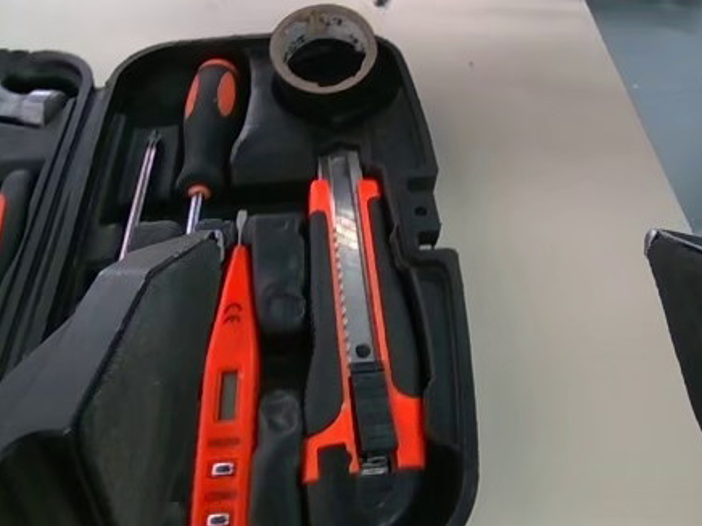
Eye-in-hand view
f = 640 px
Give me the depth of the utility knife at x=361, y=314.

8.6 inches

What's the camera's distance to the orange tester screwdriver at x=222, y=394?

8.1 inches

Any idea how far the orange tester screwdriver at x=222, y=394 is from the utility knife at x=361, y=314?

2.0 inches

I need the depth offset of the point at x=266, y=71 relative to the point at x=548, y=311, please.

2.2 inches

How far is the point at x=20, y=324 from me, looking through this camera?

8.5 inches

I'd like the distance from the camera to the point at x=276, y=423.

7.9 inches

